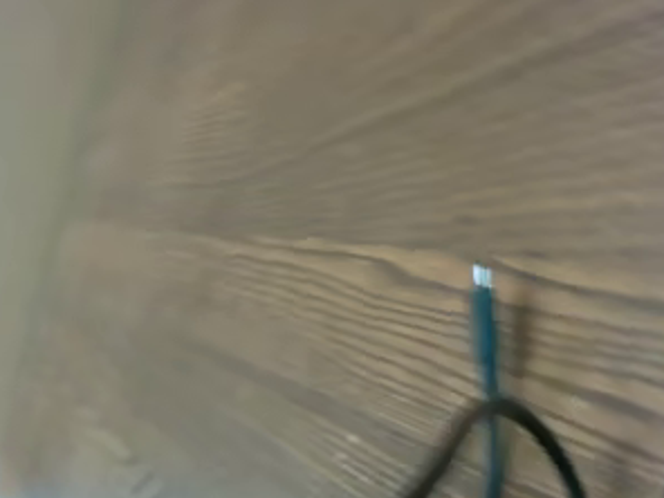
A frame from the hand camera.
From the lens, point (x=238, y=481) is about 14.7 inches away.
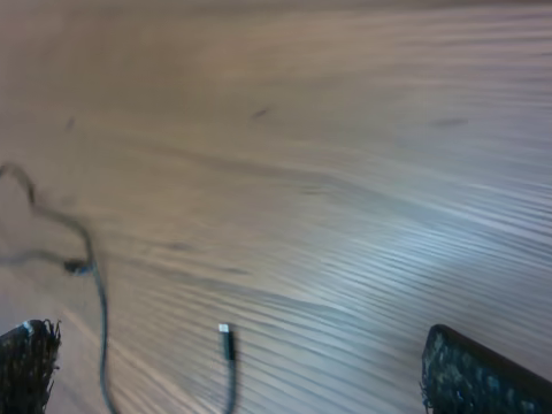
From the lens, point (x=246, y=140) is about 14.3 inches away.
